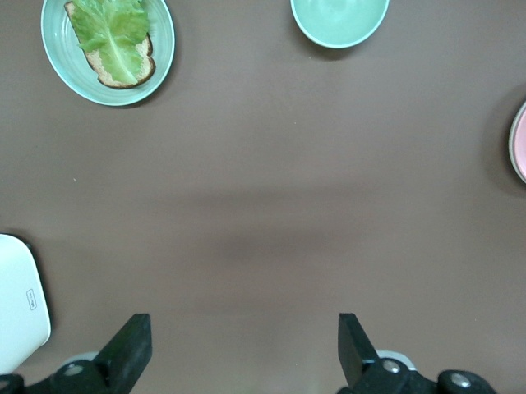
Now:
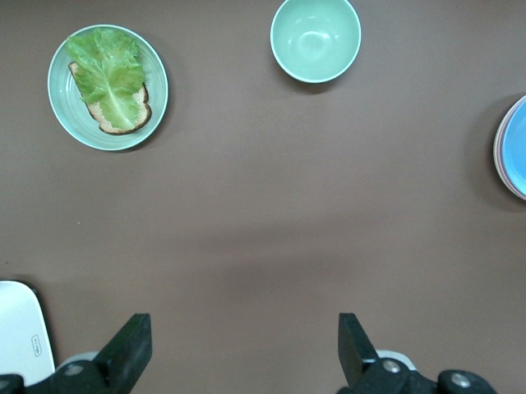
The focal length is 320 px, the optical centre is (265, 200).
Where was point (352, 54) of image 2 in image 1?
[376, 20]
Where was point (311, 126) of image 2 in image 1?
[324, 95]
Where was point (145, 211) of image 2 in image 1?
[144, 172]
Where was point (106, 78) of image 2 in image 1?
[107, 24]
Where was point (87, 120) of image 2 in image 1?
[85, 70]
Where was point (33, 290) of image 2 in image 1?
[27, 245]
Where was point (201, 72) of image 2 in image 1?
[211, 26]
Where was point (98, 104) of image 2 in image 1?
[97, 53]
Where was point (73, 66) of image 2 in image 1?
[70, 6]
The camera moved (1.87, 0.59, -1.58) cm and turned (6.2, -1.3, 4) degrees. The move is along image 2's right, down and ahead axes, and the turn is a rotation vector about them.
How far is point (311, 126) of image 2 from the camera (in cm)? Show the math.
In image 1: (324, 95)
Lens distortion: small
Corrected for the turn = (324, 95) rotated by (-6.2, 1.3, -4) degrees = (324, 128)
Parallax in x = 324 − 311 = 13 px
Pixels from centre = 324 − 265 = 59 px
Depth = (focal length × move right − pixels from centre × move ahead) ÷ parallax = (320 × 1.87 − 59 × (-1.58)) ÷ 13 = (598.4 − (-93.22)) ÷ 13 = 691.62 ÷ 13 = 53.2 cm
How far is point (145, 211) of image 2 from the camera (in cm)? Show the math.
In image 1: (144, 172)
Lens distortion: small
Corrected for the turn = (144, 172) rotated by (-6.2, 1.3, -4) degrees = (152, 215)
Parallax in x = 152 − 145 = 7 px, too small to triangulate
Depth ≈ 56.7 cm
